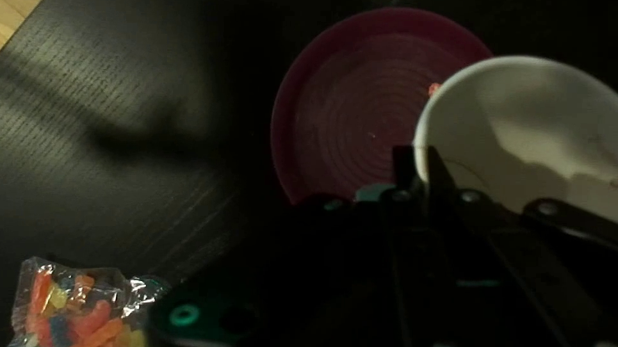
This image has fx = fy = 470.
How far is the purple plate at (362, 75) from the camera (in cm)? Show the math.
True size ≈ 17.3 cm
Edge pixels: (285, 192), (430, 12)
Apparent size = √((430 - 285)² + (192 - 12)²) = 231 px
Distance from the camera = focal length × true size / apparent size = 470 × 17.3 / 231 = 35.2 cm
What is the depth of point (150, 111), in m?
0.36
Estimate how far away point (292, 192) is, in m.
0.35
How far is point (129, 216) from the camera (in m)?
0.37
